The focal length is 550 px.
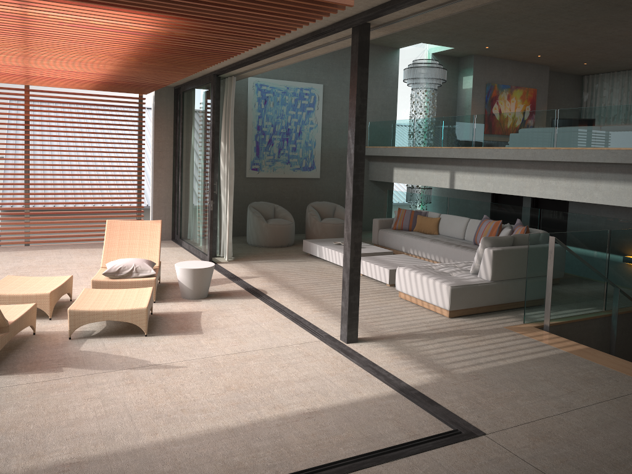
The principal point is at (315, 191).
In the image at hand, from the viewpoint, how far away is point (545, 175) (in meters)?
8.33

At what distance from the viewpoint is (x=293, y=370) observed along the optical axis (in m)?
4.46

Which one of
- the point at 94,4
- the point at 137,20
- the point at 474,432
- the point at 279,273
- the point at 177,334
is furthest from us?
the point at 279,273

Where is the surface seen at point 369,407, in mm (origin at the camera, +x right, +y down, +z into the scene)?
(377, 1527, 3847)

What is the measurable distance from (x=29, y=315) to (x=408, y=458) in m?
3.61

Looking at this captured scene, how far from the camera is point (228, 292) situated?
6.84 m

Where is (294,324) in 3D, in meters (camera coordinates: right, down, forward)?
(-0.22, 1.38, 5.67)

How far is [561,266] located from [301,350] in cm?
318

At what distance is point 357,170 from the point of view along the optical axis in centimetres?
499

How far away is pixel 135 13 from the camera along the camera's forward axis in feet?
13.4

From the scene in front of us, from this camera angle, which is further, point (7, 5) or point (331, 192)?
point (331, 192)

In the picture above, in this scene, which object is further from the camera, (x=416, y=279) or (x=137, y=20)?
(x=416, y=279)

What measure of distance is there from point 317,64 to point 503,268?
7.00m

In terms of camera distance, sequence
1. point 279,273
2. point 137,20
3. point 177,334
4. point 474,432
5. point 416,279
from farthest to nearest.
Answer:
point 279,273, point 416,279, point 177,334, point 137,20, point 474,432

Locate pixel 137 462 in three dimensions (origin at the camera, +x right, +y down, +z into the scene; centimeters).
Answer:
(-100, 153, 308)

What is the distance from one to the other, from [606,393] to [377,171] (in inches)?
333

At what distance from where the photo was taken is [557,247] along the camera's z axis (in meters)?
6.05

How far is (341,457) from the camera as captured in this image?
3205 millimetres

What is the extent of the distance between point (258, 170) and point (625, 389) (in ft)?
27.0

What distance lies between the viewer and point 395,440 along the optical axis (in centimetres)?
341

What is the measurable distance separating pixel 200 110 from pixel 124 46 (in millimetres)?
3515

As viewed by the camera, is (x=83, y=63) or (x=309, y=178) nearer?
(x=83, y=63)

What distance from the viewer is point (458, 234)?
9.31 meters
